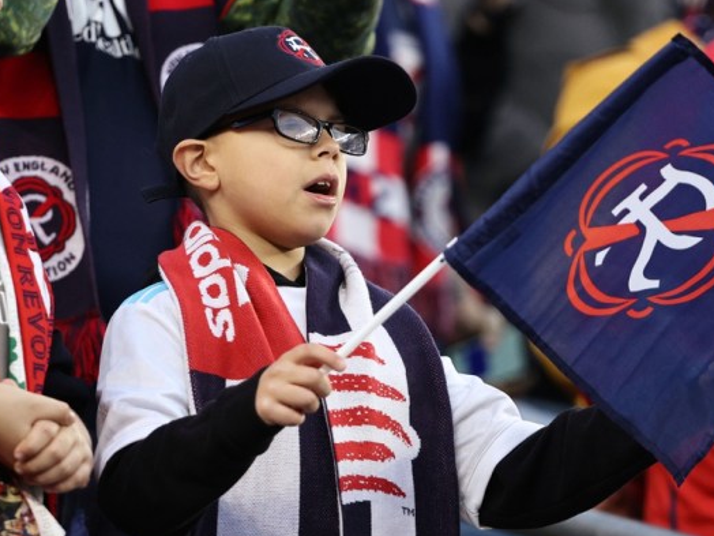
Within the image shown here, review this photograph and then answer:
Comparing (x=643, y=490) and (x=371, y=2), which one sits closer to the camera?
(x=371, y=2)

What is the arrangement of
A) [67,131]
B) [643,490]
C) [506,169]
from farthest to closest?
1. [506,169]
2. [643,490]
3. [67,131]

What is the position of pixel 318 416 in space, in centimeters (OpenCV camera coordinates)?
(-6, 21, 606)

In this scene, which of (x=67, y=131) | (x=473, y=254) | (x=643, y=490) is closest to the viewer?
(x=473, y=254)

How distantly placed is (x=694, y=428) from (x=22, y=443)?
3.18 ft

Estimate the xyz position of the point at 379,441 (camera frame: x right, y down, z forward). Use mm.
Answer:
(32, 247, 6095)

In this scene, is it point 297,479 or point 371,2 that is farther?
point 371,2

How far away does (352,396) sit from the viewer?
20.0 ft

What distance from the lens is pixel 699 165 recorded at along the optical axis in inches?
236

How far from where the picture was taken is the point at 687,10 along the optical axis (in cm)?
1368

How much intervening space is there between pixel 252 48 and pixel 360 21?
1310 mm

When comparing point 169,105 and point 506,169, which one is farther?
point 506,169

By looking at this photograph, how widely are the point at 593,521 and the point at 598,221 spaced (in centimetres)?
259

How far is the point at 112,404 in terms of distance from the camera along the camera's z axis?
588 centimetres

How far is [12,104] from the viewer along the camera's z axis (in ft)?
23.7

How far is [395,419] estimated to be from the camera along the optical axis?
6.17 m

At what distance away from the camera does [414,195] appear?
565 inches

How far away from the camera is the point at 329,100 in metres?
6.40

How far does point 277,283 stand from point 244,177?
164 mm

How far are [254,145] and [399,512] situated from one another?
0.62 meters

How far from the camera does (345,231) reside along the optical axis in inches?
490

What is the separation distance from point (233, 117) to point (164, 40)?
129 cm

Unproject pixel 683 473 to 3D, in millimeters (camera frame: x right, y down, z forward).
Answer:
(435, 274, 5697)
